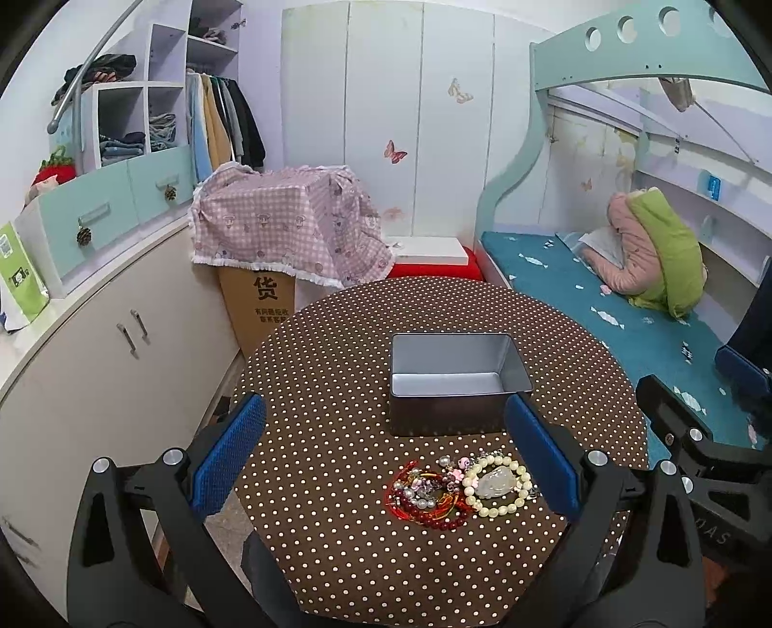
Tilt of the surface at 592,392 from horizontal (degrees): 0
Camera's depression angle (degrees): 34
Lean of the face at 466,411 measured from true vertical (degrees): 0
